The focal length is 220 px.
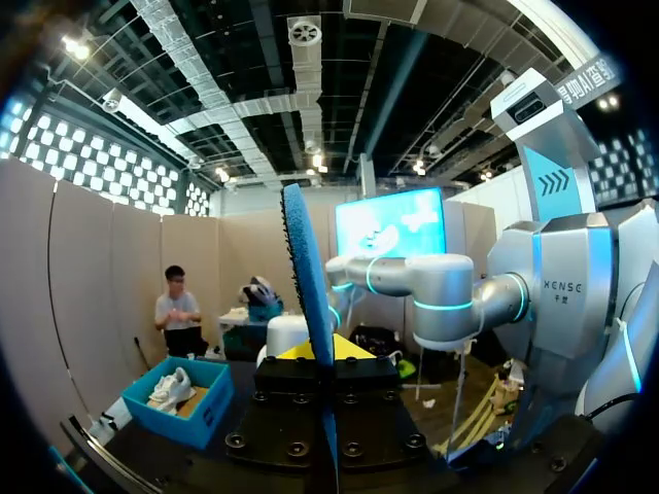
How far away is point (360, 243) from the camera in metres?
2.021

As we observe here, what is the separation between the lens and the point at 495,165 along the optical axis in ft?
16.940

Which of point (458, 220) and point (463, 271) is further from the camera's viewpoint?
point (458, 220)

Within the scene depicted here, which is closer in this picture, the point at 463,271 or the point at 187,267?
the point at 463,271

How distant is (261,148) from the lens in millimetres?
5256

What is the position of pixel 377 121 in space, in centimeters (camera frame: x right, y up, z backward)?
(120.8, 317.3, -453.5)

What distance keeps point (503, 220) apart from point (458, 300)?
9.920 ft

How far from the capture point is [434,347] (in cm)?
34.7

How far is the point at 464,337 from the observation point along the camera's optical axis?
1.095 feet

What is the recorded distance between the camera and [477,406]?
117.3 cm

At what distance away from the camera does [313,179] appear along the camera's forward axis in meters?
6.945

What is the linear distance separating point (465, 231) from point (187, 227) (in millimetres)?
3384

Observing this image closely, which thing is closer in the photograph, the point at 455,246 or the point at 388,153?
the point at 455,246

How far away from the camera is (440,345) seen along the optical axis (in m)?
0.340

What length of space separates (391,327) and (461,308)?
2017 millimetres

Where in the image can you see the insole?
[310, 272]

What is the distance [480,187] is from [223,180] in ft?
24.157

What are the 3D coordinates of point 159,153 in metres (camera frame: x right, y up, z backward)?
(-4.797, 2.796, -4.331)
